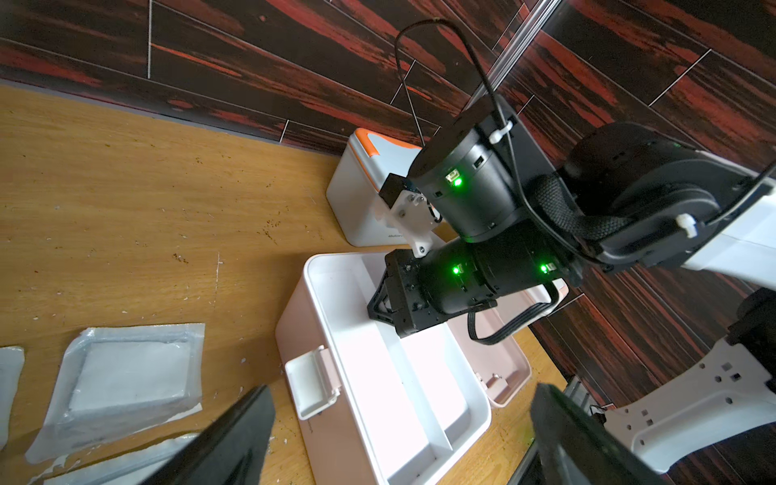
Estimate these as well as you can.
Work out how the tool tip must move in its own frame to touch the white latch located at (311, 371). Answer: left: 0.071 meters, down: 0.099 meters, forward: 0.094 meters
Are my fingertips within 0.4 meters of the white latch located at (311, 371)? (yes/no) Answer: yes
